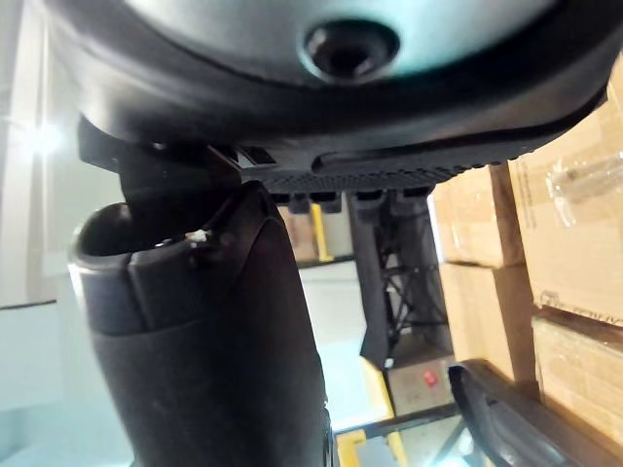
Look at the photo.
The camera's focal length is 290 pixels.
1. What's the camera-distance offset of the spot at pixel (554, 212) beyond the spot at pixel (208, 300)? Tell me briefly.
Close to 246 mm.
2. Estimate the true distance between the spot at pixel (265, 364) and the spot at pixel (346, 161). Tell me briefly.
Roughly 52 mm in a straight line.
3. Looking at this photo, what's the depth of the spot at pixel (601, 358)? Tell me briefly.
The camera is 261 mm from the spot at pixel (601, 358).
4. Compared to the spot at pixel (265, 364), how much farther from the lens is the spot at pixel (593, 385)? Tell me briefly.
205 mm, approximately.
